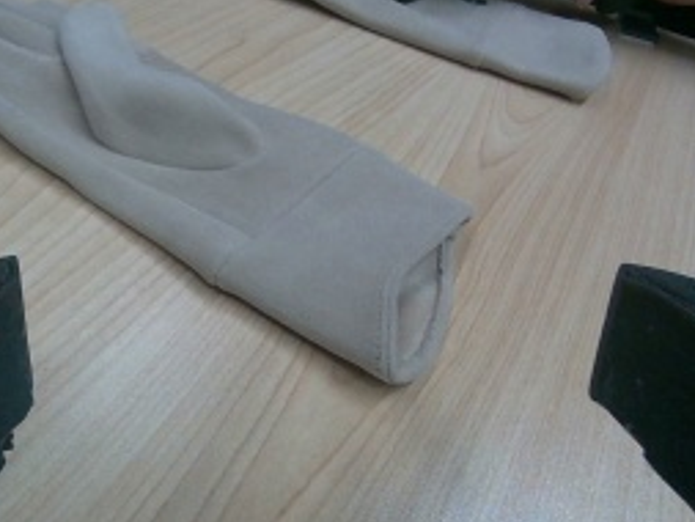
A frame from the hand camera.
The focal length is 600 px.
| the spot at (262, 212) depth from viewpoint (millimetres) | 188 |
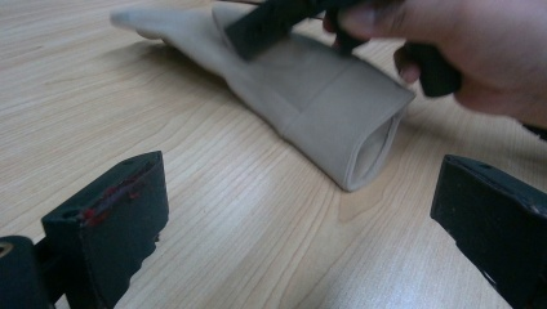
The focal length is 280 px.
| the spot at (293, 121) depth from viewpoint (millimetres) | 187 |
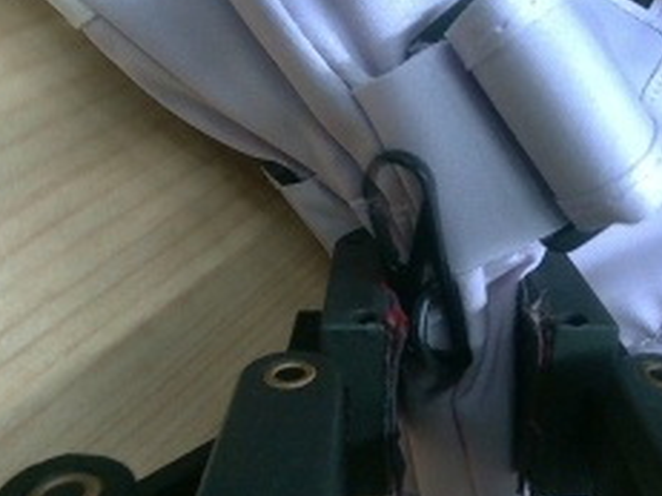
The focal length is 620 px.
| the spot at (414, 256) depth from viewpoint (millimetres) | 85 |
